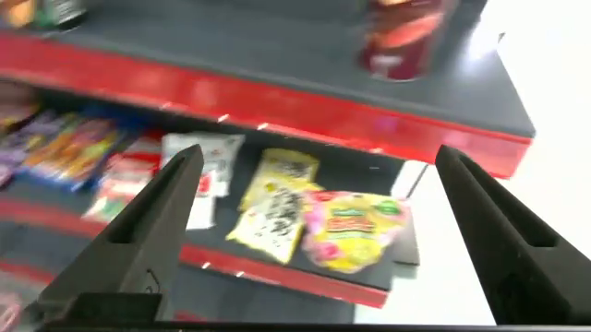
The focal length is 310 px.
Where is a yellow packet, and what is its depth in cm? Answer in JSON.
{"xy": [355, 221], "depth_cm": 52.3}
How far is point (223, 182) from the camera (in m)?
0.684
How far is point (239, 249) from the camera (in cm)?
61.7
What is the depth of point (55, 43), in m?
0.296
